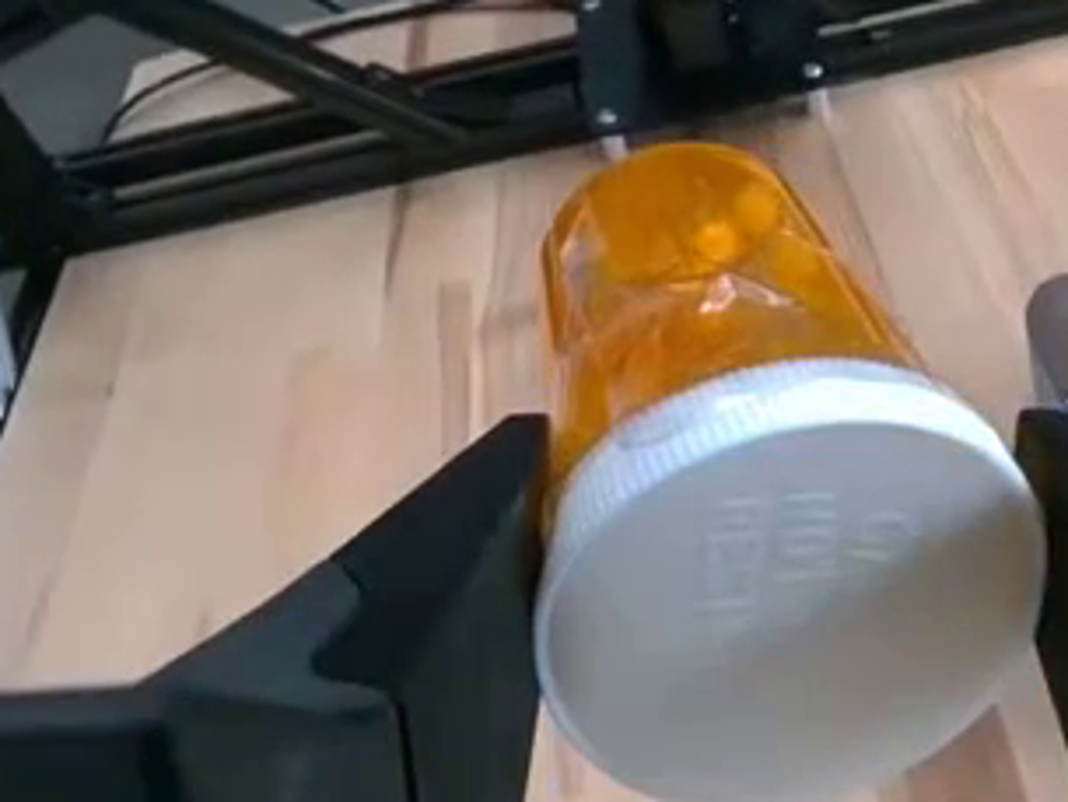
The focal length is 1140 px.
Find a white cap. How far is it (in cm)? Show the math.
Position in the image: (786, 621)
Opposite edges: (544, 584), (1041, 584)
Apparent size = 1041 − 544 = 497 px
True size ≈ 4.1 cm
Depth = focal length × true size / apparent size = 1140 × 4.1 / 497 = 9.4 cm
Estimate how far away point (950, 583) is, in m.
0.09
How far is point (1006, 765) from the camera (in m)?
0.35
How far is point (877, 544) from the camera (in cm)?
9.1
